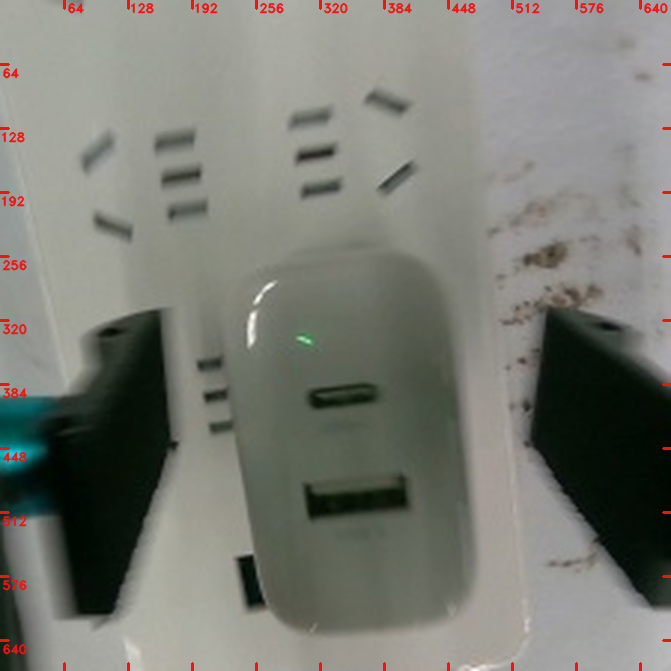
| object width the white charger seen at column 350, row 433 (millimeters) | 41 |
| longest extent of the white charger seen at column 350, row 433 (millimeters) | 73 |
